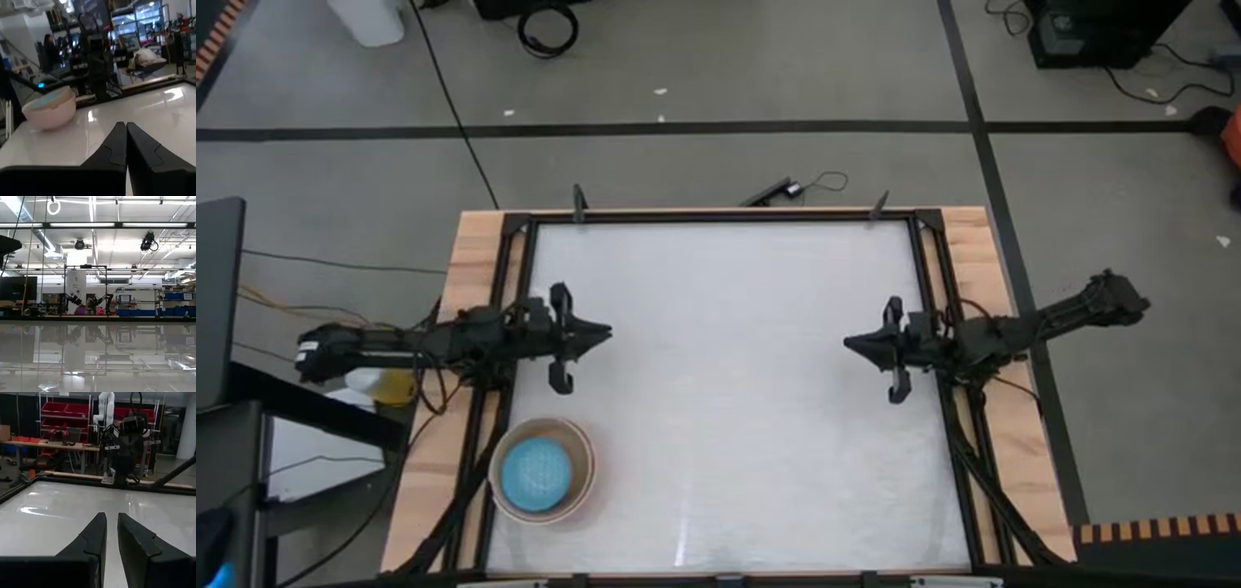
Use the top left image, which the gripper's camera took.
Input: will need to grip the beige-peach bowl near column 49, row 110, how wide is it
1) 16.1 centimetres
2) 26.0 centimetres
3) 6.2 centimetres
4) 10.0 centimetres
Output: 1) 16.1 centimetres
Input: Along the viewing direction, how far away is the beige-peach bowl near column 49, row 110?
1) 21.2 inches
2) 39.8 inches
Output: 1) 21.2 inches
